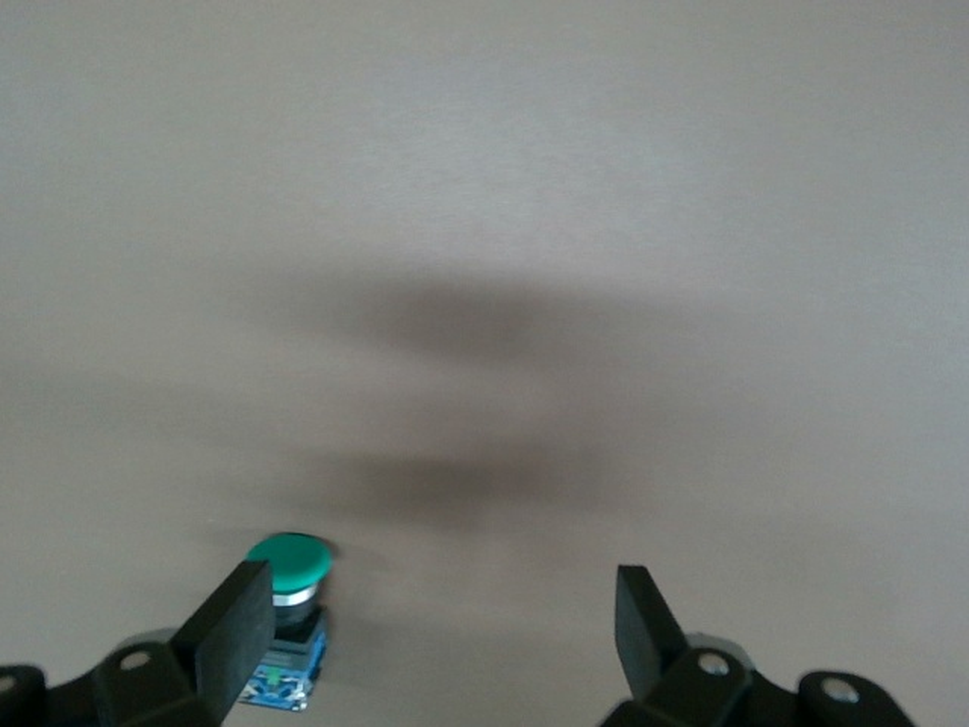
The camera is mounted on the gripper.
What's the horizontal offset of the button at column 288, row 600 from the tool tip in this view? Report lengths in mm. Left: 79 mm.
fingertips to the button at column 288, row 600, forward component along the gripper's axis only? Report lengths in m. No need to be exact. 0.09 m.
